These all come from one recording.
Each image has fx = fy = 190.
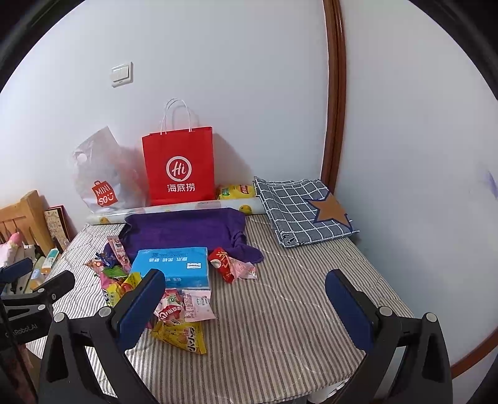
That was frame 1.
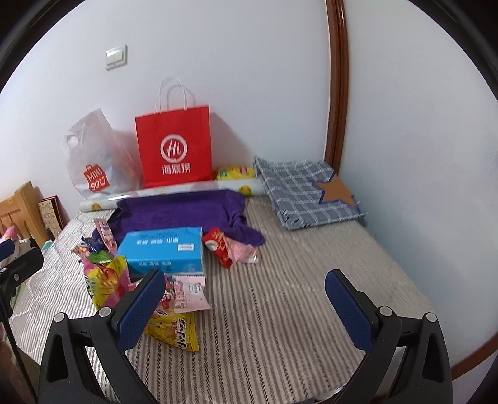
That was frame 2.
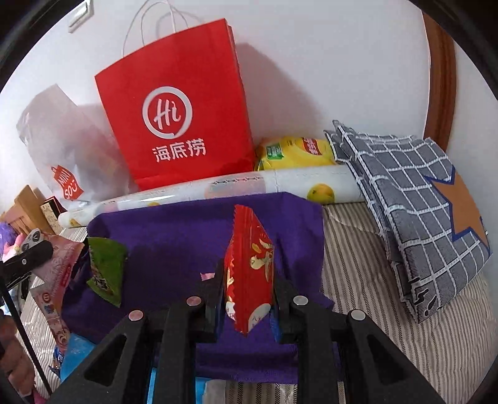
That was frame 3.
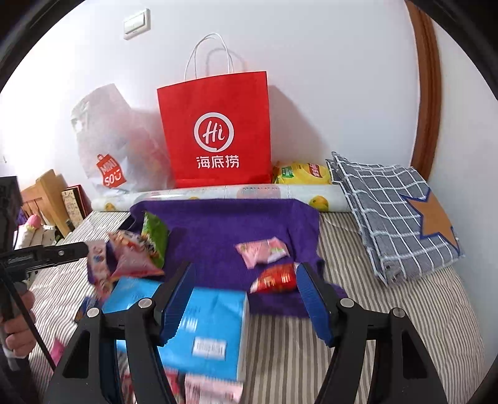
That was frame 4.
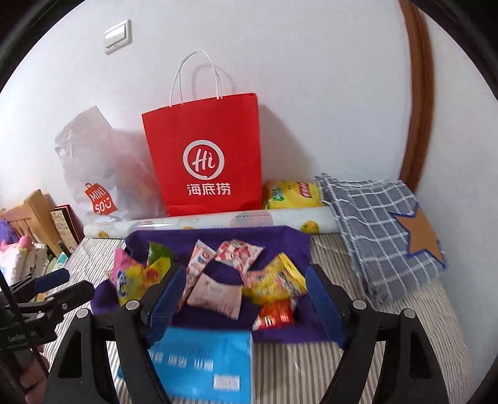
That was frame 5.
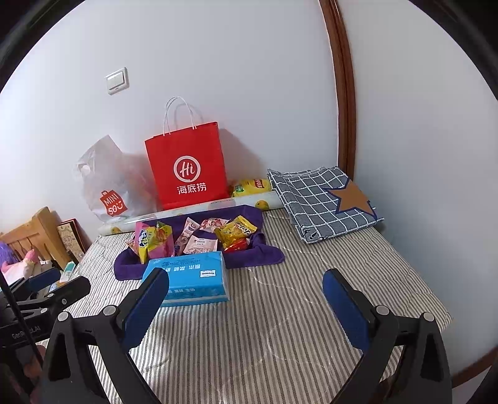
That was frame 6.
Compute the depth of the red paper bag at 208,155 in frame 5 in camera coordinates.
13.7 inches or so.
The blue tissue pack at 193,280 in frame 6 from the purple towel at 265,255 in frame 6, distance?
Around 6.2 inches, point to point.
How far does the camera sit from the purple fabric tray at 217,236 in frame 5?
About 14.4 inches from the camera.
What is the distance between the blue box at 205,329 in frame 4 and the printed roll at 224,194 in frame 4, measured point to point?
Somewhere around 10.4 inches.
